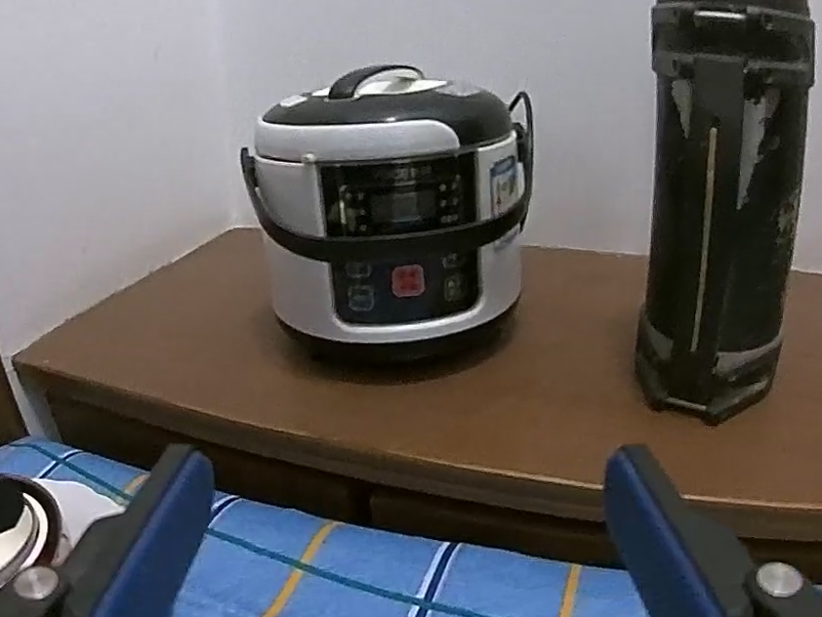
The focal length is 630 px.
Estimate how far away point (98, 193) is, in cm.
61.4
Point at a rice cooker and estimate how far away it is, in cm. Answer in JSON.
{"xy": [391, 178], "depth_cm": 40.6}
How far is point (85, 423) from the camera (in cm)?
51.3
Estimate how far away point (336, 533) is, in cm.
37.7
